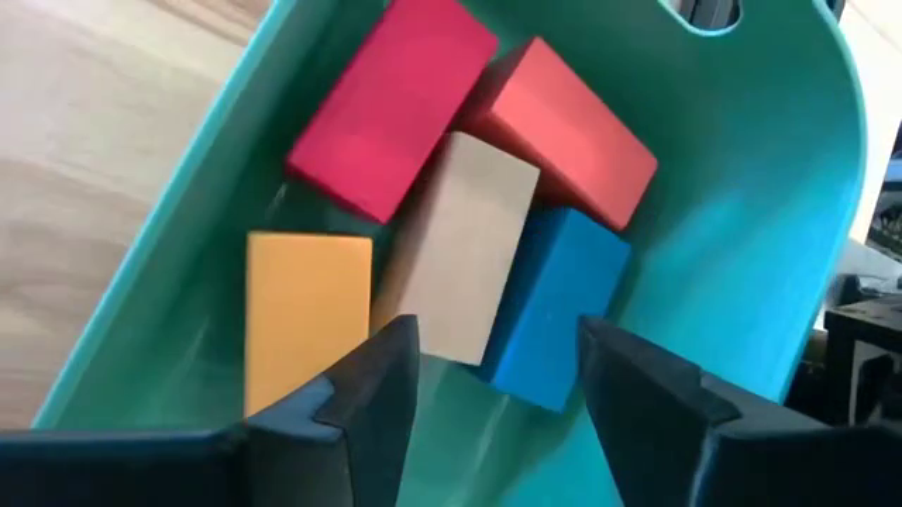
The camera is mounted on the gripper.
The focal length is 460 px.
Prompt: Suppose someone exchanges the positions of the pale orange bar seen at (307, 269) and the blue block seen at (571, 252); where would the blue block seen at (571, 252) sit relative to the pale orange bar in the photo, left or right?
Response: left

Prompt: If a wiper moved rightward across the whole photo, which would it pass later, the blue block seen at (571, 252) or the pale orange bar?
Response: the blue block

